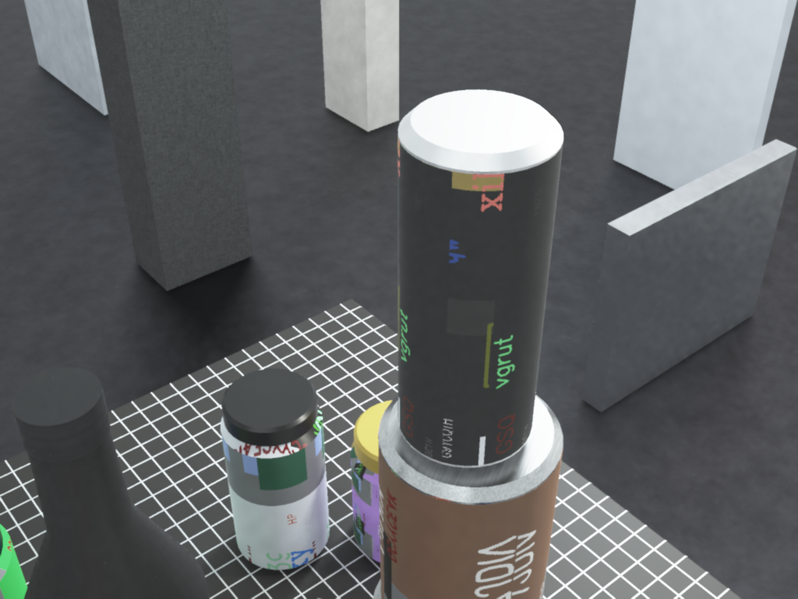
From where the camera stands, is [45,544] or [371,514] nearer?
[45,544]

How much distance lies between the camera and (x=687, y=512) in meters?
1.840

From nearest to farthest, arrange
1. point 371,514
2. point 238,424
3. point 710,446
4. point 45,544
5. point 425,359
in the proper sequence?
1. point 425,359
2. point 45,544
3. point 238,424
4. point 371,514
5. point 710,446

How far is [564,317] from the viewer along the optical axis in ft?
7.595

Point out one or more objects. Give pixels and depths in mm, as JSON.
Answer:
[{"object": "can", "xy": [473, 271], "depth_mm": 321}]

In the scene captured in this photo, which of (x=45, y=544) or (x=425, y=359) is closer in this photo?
(x=425, y=359)

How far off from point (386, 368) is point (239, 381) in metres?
0.224

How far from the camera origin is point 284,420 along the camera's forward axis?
0.583 meters

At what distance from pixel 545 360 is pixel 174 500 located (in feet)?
5.131

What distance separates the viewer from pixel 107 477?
0.355 metres

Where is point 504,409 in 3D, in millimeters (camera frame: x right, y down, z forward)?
(38, 40, 361)

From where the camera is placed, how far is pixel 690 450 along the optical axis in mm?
1969

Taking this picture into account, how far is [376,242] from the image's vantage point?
257.0 cm

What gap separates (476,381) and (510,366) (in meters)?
0.013

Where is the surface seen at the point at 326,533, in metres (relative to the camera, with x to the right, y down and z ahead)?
(-0.048, 0.154, 0.658)

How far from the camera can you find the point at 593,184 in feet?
9.224

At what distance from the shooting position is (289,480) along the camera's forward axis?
0.600 metres

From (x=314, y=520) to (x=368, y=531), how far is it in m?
0.036
